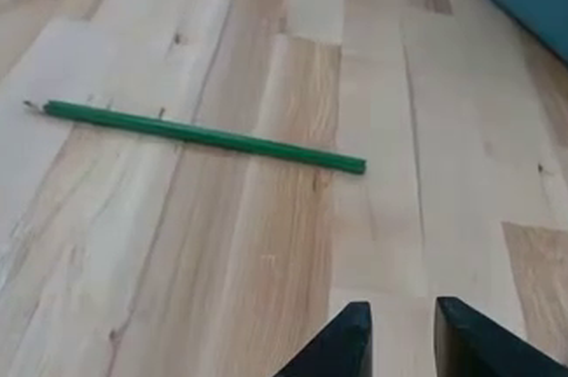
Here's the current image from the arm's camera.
Which vertical edge of the frame is not the closest one to the green pencil near [60, 109], right or left?
right

If a tool sits on the left side of the green pencil near [60, 109] in the camera's view and pushes it sideways, will the green pencil near [60, 109] move away from the gripper?
no

